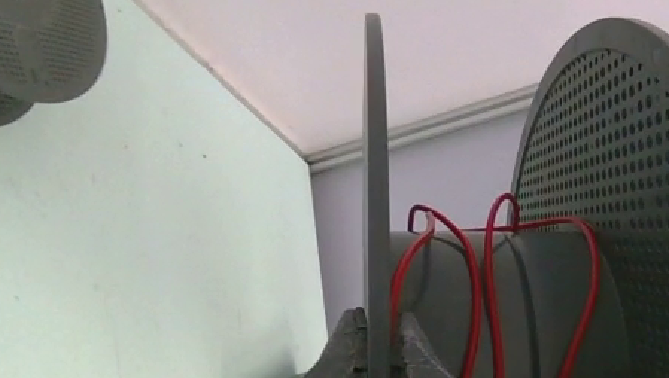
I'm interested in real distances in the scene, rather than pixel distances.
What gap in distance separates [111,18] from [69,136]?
0.16 meters

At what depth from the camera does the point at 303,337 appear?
34.06 inches

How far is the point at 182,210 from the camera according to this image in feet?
2.25

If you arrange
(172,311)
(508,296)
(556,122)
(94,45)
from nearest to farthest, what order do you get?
(508,296) < (556,122) < (94,45) < (172,311)

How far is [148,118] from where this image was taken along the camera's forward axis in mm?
679

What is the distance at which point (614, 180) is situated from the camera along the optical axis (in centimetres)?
15.8

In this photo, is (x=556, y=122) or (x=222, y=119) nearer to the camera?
(x=556, y=122)

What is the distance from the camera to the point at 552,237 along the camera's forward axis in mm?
173

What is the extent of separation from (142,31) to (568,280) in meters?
0.64

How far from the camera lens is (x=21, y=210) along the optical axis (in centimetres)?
49.0

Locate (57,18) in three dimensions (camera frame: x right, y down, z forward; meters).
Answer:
(-0.197, -0.121, 0.489)

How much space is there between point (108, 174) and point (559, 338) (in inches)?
20.06

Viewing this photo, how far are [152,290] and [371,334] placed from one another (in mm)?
529

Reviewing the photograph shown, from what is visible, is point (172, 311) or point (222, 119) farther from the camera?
point (222, 119)

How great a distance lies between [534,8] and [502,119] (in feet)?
0.73

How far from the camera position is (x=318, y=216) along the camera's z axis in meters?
1.09

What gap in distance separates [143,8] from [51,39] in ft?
1.00

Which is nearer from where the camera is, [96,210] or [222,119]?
[96,210]

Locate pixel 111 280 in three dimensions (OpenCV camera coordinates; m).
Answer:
(-0.187, 0.079, 0.554)

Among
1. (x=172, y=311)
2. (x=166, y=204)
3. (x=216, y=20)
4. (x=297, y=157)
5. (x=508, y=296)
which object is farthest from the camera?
(x=297, y=157)

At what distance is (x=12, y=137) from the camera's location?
50.5cm

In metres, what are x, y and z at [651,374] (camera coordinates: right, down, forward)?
(0.071, 0.042, 0.135)

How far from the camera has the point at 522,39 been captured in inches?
35.22
